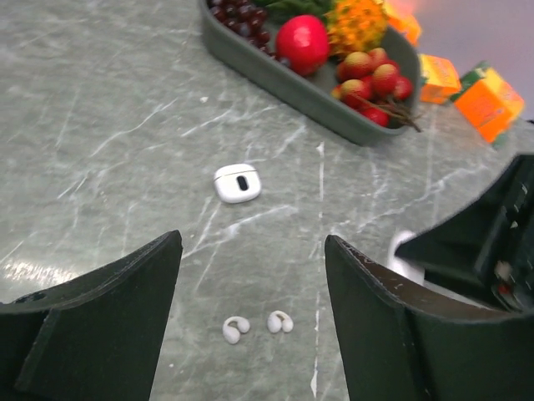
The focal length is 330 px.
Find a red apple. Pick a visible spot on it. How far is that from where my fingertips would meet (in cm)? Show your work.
Where the fingertips would meet: pixel (252, 241), depth ≈ 14.9 cm
Red apple: pixel (303, 37), depth ≈ 45.1 cm
Ahead = object depth - fingertip depth = 45.1 - 14.9 = 30.2 cm
Right of the fingertips ≈ 5.8 cm
Down from the fingertips ≈ -24.7 cm
Straight-line distance = √(ahead² + right² + down²) = √(30.2² + 5.8² + (-24.7)²) = 39.4 cm
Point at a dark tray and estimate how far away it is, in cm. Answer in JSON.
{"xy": [306, 95], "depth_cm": 44.4}
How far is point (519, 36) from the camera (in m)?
0.62
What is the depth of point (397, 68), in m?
0.53
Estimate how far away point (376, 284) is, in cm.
8.9
